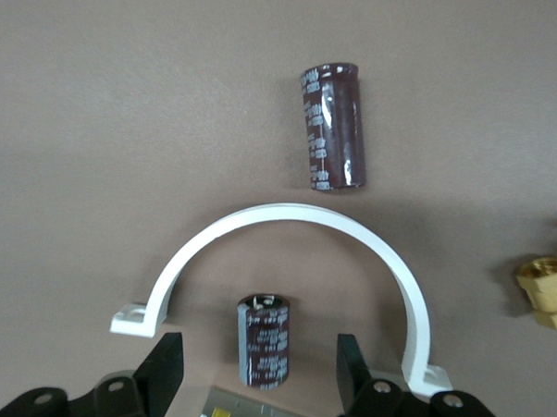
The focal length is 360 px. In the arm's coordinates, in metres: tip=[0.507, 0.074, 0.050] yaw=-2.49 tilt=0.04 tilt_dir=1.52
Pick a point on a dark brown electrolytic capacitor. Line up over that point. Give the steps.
Dark brown electrolytic capacitor: pixel (328, 85)
Spot straight below the gripper: (264, 333)
Gap right in the image: about 0.035 m
Gap up in the image: about 0.129 m
Image right, in the arm's axes = (cos(yaw), sin(yaw)) = (cos(-2.49), sin(-2.49)) = (-0.795, -0.606)
Image up, in the arm's axes = (-sin(yaw), cos(yaw)) = (0.606, -0.795)
Move = gap right * image right + gap up * image up = 0.035 * (-0.795, -0.606) + 0.129 * (0.606, -0.795) = (0.050, -0.124) m
Goal = tip + move = (0.507, 0.074) + (0.050, -0.124) = (0.557, -0.050) m
Distance to move = sqrt(0.050^2 + (-0.124)^2) = 0.134 m
Already lined up (within 0.02 m)? 0.134 >= 0.02, so no
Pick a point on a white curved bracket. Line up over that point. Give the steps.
White curved bracket: pixel (137, 319)
Spot straight below the gripper: (264, 333)
Gap right in the image: about -0.073 m
Gap up in the image: about 0.007 m
Image right, in the arm's axes = (cos(yaw), sin(yaw)) = (cos(-2.49), sin(-2.49)) = (-0.795, -0.606)
Image up, in the arm's axes = (-sin(yaw), cos(yaw)) = (0.606, -0.795)
Move = gap right * image right + gap up * image up = -0.073 * (-0.795, -0.606) + 0.007 * (0.606, -0.795) = (0.062, 0.039) m
Goal = tip + move = (0.507, 0.074) + (0.062, 0.039) = (0.569, 0.113) m
Distance to move = sqrt(0.062^2 + 0.039^2) = 0.073 m
Already lined up (within 0.02 m)? 0.073 >= 0.02, so no
